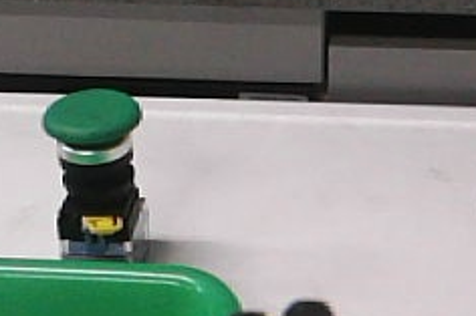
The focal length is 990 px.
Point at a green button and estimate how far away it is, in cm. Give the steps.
Pixel: (99, 115)
Edges: (43, 118), (140, 118)
Apparent size = 140 - 43 = 97 px
True size ~ 3.7 cm
Distance from the camera = focal length * true size / apparent size = 990 * 3.7 / 97 = 37.8 cm
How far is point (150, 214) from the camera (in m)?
0.46
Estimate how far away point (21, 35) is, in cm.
56.3
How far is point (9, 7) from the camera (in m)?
0.55
